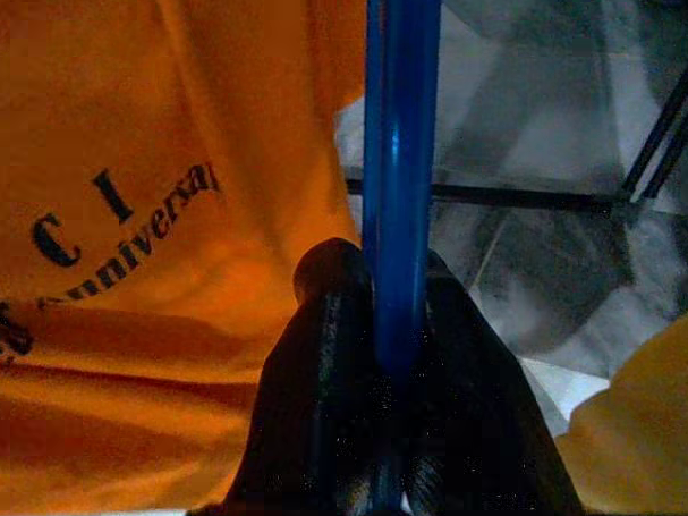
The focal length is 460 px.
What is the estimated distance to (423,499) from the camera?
61 mm

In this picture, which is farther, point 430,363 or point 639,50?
point 639,50

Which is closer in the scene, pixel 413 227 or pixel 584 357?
pixel 413 227

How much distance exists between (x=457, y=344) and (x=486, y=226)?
0.71 metres

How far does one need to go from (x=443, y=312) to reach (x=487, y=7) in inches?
37.79

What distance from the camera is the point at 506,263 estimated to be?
0.72m

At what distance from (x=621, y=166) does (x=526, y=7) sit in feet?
1.19

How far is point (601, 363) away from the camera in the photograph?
26.30 inches

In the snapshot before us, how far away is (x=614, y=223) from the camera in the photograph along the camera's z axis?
2.316 ft

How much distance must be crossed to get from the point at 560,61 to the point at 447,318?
0.91 meters

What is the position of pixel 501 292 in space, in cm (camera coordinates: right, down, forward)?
(24.2, 5.2, 70.7)

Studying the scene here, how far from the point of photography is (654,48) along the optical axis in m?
0.80

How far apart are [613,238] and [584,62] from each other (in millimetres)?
332

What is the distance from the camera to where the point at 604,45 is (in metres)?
0.81

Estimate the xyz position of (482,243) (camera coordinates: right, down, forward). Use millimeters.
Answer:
(220, -24, 732)

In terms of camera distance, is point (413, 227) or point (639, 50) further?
point (639, 50)

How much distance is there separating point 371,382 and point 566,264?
2.381 ft

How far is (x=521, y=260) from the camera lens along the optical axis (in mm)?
715

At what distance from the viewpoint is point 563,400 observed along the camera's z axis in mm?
668

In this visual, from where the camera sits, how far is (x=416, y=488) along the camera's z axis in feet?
0.21

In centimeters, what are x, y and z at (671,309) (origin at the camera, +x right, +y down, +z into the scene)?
(47.9, 7.5, 67.5)
